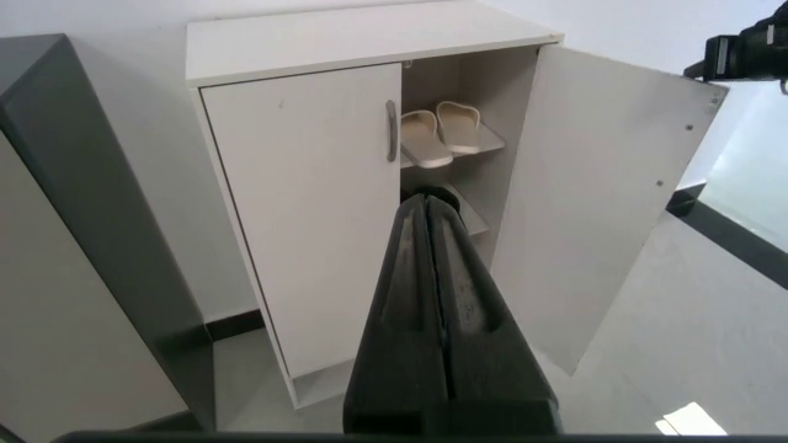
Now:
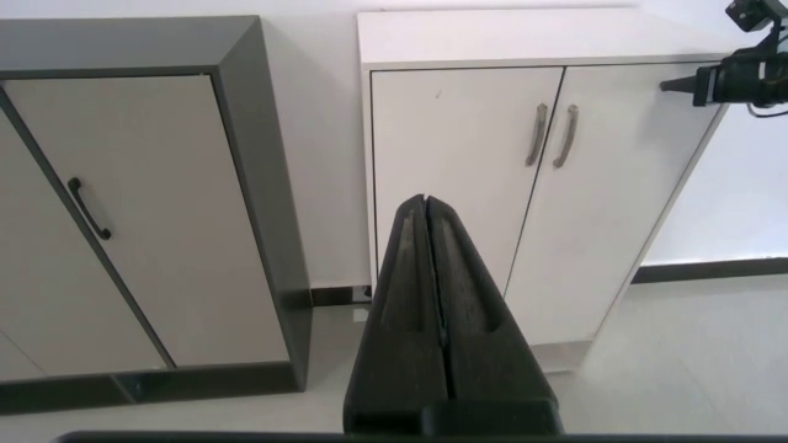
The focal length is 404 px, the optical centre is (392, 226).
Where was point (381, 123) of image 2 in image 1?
[223, 141]
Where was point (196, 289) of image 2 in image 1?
[46, 359]
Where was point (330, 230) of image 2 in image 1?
[214, 258]
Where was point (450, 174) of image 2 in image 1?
[312, 182]
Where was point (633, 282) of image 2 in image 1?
hidden
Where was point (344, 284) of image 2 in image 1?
[243, 311]
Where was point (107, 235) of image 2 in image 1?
out of view
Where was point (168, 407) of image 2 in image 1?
out of view
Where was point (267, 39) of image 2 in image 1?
[84, 60]
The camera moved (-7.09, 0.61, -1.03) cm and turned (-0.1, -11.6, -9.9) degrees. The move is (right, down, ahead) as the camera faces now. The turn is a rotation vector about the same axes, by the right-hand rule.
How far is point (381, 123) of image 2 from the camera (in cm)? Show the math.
Same point in image 1: (223, 141)
Lens distortion: small
Without the rotation = (223, 141) rotated by (0.1, 11.6, 9.9) degrees = (328, 126)
Parallax in x = 328 − 381 = -53 px
Pixels from centre = 328 − 392 = -64 px
Depth = (focal length × move right − pixels from centre × move ahead) ÷ parallax = (404 × (-7.09) − (-64) × (-1.03)) ÷ (-53) = (-2864.36 − 65.92) ÷ (-53) = -2930.28 ÷ (-53) = 55.3 cm
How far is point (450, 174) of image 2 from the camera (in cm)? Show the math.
Same point in image 1: (312, 182)
Lens distortion: small
Without the rotation = (312, 182) rotated by (0.1, 11.6, 9.9) degrees = (403, 176)
Parallax in x = 403 − 450 = -47 px
Pixels from centre = 403 − 392 = 11 px
Depth = (focal length × move right − pixels from centre × move ahead) ÷ parallax = (404 × (-7.09) − 11 × (-1.03)) ÷ (-47) = (-2864.36 − (-11.33)) ÷ (-47) = -2853.03 ÷ (-47) = 60.7 cm
